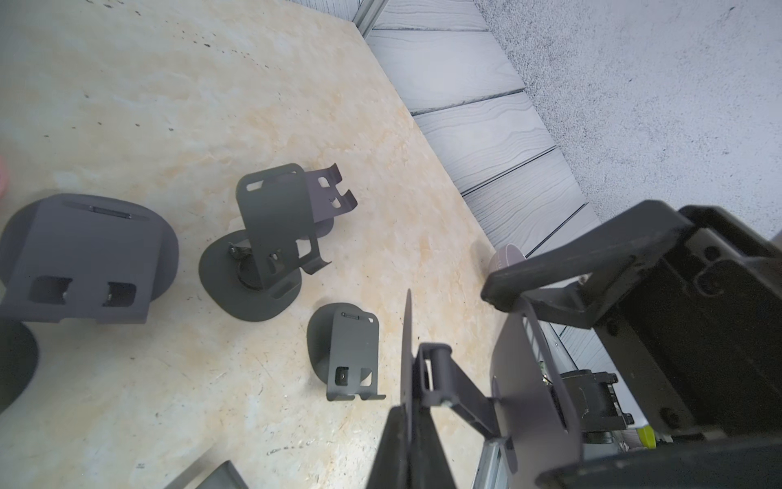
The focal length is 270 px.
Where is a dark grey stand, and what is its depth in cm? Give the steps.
Pixel: (343, 330)
Opposite edges: (309, 355), (377, 349)
Apparent size = √((377 − 309)² + (355 − 349)²) = 68 px
Physical size ≈ 6.8 cm
Depth = focal length × physical size / apparent size = 270 × 6.8 / 68 = 27.0 cm
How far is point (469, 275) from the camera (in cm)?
52.8
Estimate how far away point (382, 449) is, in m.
0.071
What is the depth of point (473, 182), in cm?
65.4
